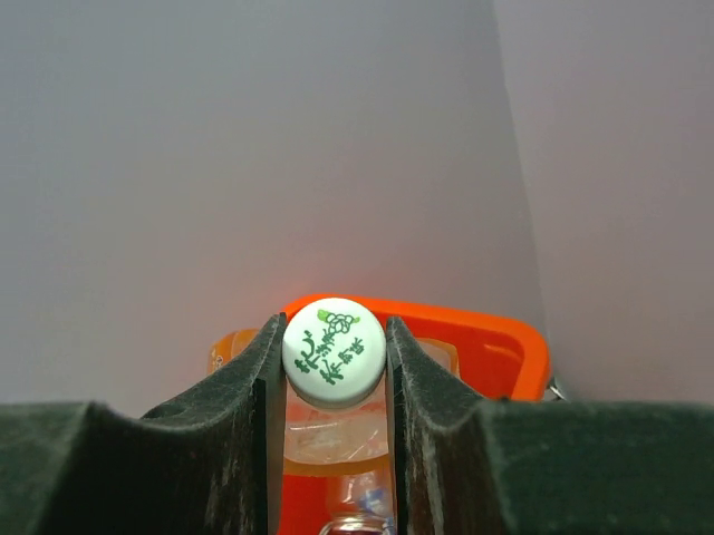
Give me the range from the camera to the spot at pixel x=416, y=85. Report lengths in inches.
18.5 in
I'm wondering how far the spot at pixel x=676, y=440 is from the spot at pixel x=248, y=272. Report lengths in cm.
48.3 cm
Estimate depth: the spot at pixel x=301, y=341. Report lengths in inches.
4.7 in
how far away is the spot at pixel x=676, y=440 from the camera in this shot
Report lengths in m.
0.032 m
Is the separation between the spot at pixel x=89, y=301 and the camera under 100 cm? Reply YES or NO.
YES
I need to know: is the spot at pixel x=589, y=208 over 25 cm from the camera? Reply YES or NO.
YES
